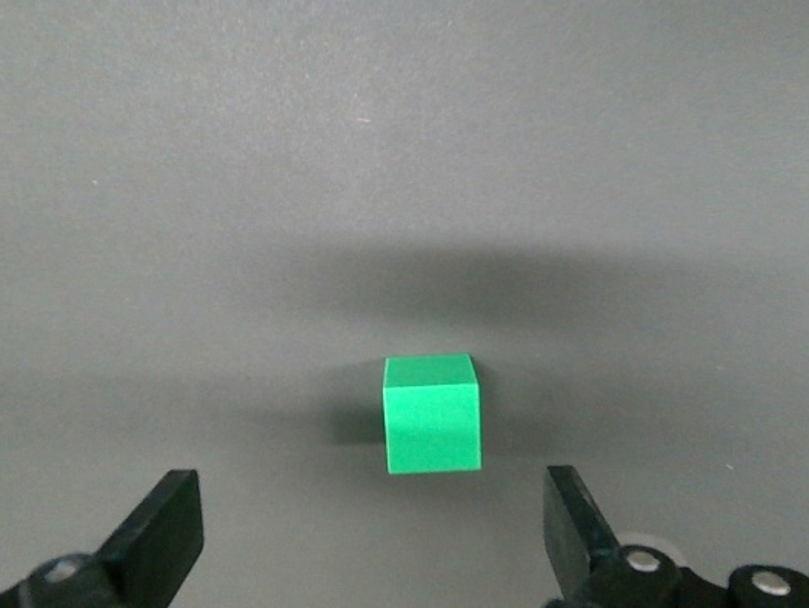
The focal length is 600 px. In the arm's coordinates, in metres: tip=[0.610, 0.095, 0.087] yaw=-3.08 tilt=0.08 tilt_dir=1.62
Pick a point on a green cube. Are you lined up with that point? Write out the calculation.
Green cube: pixel (432, 390)
Going straight down, the gripper lands at: (384, 427)
Error right in the image ≈ 0.018 m
Error up in the image ≈ 0.014 m
Image right, in the arm's axes = (cos(yaw), sin(yaw)) = (cos(-3.08), sin(-3.08)) = (-0.998, -0.062)
Image up, in the arm's axes = (-sin(yaw), cos(yaw)) = (0.062, -0.998)
Move = error right * image right + error up * image up = 0.018 * (-0.998, -0.062) + 0.014 * (0.062, -0.998) = (-0.017, -0.015) m
New position = tip + move = (0.610, 0.095) + (-0.017, -0.015) = (0.593, 0.080) m
Length of the move = sqrt((-0.017)^2 + (-0.015)^2) = 0.023 m
Lined up (within 0.02 m)? 0.023 >= 0.02, so no
